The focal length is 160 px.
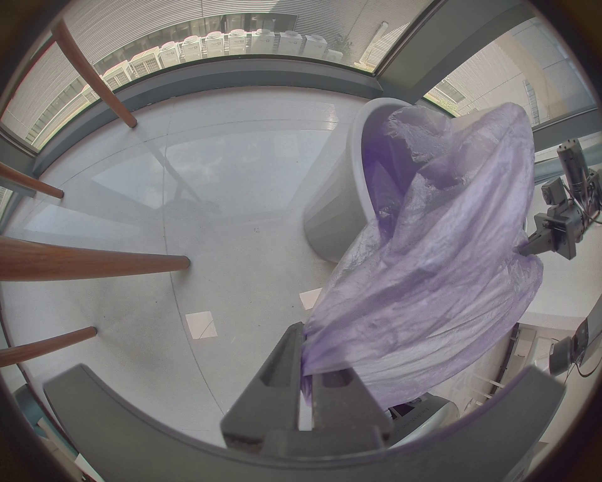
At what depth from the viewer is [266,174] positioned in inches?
13.07

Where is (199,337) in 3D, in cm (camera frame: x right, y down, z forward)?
(-21.1, 20.0, 27.6)

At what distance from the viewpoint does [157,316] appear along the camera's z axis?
25.7cm

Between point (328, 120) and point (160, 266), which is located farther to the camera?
point (328, 120)

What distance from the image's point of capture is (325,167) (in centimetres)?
36.9

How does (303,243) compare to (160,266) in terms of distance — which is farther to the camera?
(303,243)

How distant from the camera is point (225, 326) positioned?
0.292 meters

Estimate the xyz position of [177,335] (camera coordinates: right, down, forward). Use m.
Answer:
(-0.260, 0.199, 0.264)

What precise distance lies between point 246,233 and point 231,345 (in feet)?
0.772

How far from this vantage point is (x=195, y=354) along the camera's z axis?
26.9 centimetres

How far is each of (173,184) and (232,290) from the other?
0.256 metres

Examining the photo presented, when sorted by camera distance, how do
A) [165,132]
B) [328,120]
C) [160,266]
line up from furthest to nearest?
[328,120] > [165,132] > [160,266]

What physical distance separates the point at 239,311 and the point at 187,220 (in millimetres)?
212

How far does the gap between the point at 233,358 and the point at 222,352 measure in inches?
1.07

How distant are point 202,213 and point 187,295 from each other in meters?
0.167

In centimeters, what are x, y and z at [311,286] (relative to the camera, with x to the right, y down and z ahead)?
(2.2, 9.5, 34.0)

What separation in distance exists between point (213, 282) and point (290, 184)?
0.259 meters

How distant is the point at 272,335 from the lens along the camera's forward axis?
313mm

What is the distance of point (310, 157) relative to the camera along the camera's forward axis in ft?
1.181

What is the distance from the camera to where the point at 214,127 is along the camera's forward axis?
0.306 metres

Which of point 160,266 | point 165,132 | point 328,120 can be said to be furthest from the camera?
point 328,120

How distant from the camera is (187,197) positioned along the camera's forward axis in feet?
0.947
